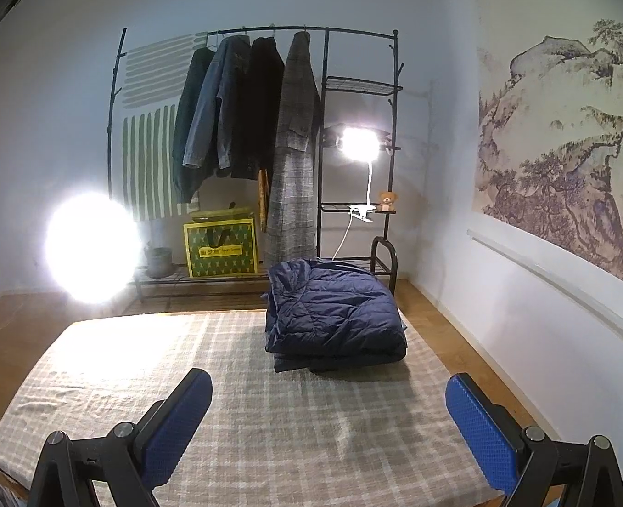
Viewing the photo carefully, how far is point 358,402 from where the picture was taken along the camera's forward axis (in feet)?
1.645

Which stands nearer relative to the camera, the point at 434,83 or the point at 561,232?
the point at 561,232

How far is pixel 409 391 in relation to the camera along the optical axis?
531 mm

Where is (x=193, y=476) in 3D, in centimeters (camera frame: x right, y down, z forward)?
(-20.3, 35.4, 32.8)

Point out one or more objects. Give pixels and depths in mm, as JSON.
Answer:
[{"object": "checked table cloth", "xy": [256, 410], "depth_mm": 474}, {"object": "folded navy puffer jacket", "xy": [334, 314], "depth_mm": 592}]

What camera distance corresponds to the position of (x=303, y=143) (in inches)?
40.10

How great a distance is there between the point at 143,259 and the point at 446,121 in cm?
179.6

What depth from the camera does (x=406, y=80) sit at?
142.9cm

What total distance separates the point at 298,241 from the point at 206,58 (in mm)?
883

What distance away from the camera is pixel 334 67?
118.3cm

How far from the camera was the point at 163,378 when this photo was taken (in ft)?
1.745

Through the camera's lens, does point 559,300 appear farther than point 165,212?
No

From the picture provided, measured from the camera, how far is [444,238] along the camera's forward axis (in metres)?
1.504

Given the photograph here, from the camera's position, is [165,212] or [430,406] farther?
[165,212]

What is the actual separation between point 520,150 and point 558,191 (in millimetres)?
239

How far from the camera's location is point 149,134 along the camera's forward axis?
3.671 feet

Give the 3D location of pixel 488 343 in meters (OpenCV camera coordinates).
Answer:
(0.812, 0.393, 1.076)

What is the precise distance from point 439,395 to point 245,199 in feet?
4.024
